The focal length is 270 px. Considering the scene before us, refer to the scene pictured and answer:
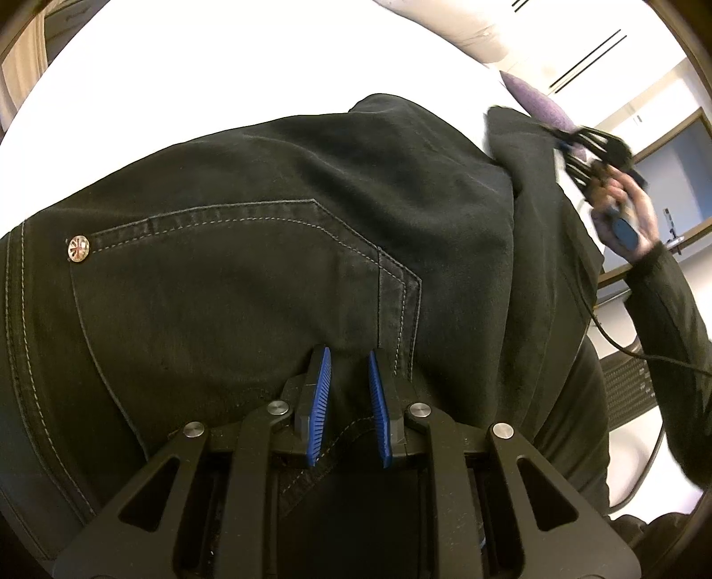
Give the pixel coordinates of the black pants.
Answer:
(276,267)

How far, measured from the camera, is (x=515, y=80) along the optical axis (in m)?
0.734

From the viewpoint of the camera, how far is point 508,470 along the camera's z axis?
0.157 feet

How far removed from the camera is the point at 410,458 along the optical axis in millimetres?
62

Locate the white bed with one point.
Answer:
(187, 67)

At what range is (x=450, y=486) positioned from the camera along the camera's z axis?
0.149 feet

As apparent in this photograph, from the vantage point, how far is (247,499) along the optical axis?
0.137 feet

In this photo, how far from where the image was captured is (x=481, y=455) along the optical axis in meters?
0.060

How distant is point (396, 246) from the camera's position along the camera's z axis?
0.448 ft

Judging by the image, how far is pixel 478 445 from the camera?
0.063 metres
